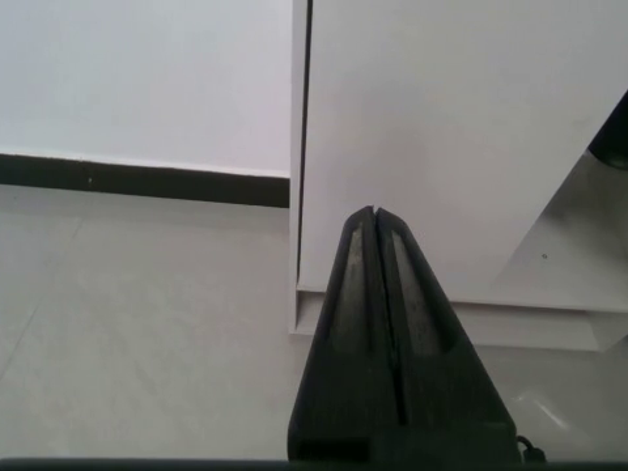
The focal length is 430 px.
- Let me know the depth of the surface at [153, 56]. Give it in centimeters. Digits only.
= 50.4
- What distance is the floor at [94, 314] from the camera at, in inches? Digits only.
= 21.5
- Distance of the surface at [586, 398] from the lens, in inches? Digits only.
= 20.6
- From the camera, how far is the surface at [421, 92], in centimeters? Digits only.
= 26.8
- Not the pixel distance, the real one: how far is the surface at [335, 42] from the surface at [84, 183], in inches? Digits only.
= 20.8
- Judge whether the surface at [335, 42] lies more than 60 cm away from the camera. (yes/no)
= no
